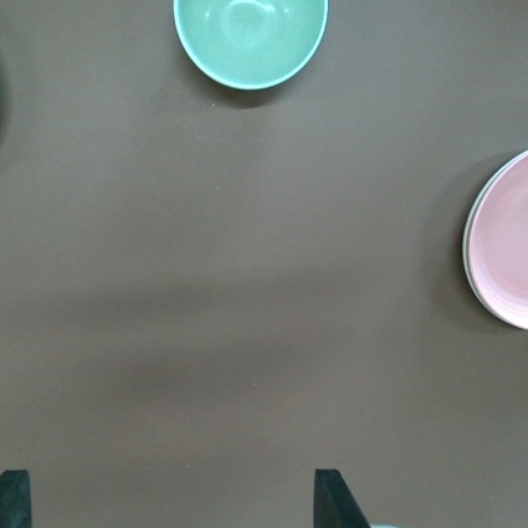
Question: Which side of the fingers is the green bowl at <254, 41> on, and how far over (millimeters)? Leave out the unit. Use signs: + is right.
Answer: 58

Question: find the forward offset of the green bowl at <254, 41> from the fingertips along the approach axis
(Unit: millimeters) Leave out the unit.
Answer: 320

Question: Figure out if the end effector must move up or down in its own image frame to point at the green bowl at <254, 41>.
Answer: up

